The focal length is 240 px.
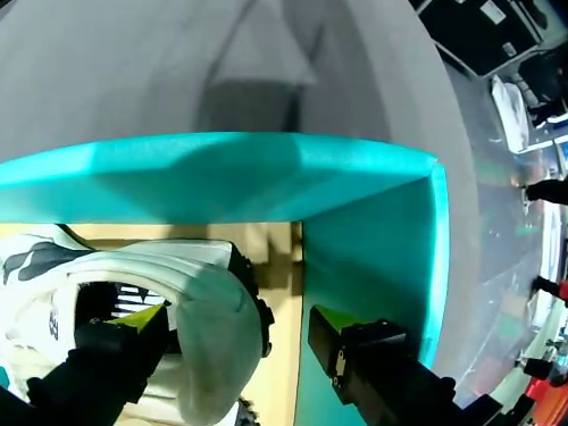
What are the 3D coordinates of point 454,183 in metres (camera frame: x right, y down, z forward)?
(0.226, -0.040, 0.255)

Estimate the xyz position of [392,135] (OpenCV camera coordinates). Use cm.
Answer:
(11.8, -8.2, 23.1)

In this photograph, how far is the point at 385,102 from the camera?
0.765 ft

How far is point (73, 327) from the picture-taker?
2.65 inches

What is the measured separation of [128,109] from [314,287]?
21.8cm

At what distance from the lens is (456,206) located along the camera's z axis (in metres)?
0.253

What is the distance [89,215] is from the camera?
0.352 ft

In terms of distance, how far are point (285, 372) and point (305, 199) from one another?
0.558ft

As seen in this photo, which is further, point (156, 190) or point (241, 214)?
point (241, 214)

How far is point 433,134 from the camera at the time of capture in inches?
9.85

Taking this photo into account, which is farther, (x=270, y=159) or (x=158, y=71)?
(x=158, y=71)

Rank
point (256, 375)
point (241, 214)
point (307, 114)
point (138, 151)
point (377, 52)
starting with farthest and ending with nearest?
point (377, 52), point (307, 114), point (256, 375), point (241, 214), point (138, 151)

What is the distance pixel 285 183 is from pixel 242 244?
4.69 inches

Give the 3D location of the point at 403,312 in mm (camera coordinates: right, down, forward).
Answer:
(45, 35, 74)

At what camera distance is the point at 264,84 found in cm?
20.1

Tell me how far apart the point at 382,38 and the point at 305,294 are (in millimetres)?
336

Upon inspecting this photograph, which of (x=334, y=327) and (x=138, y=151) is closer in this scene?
(x=138, y=151)

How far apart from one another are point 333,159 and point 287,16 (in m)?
0.270

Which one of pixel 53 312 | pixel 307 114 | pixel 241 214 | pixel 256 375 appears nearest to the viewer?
pixel 53 312

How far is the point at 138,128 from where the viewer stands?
0.564 ft

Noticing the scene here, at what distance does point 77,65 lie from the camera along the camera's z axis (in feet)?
0.509

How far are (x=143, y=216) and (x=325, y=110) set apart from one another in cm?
18.1

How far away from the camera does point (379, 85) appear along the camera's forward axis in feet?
0.767
